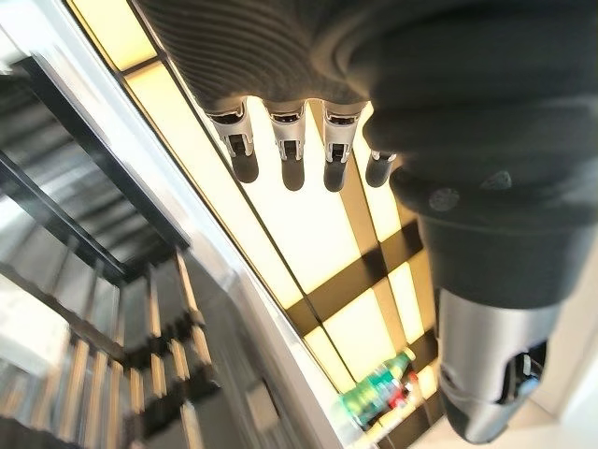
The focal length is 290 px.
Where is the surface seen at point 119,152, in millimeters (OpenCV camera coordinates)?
(-168, -81, 265)

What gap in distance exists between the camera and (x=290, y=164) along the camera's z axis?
5.93 inches

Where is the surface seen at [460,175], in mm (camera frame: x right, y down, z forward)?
(26, -11, 48)

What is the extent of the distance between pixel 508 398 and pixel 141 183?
30.4cm

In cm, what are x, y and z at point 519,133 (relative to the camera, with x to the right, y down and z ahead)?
(3.0, -1.5, 4.0)

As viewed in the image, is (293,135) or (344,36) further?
(293,135)

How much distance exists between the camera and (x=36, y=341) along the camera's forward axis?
141mm

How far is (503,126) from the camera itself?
41 mm

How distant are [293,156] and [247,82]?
0.257ft

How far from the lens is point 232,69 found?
2.45 inches

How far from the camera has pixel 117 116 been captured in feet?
0.890

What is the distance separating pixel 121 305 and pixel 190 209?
122 millimetres

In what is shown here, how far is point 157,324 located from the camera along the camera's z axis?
0.227 metres

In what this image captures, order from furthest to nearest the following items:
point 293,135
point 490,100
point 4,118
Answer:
point 4,118
point 293,135
point 490,100

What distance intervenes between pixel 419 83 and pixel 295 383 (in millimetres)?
276

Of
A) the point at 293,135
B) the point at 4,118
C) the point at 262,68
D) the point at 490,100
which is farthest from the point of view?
the point at 4,118

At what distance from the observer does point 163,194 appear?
0.989 feet

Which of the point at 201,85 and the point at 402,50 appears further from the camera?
the point at 201,85

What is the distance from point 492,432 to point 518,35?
0.085 meters

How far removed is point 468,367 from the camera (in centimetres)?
6.4

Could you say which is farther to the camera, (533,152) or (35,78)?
(35,78)

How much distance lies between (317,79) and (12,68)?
0.262 m

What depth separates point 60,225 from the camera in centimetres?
23.8
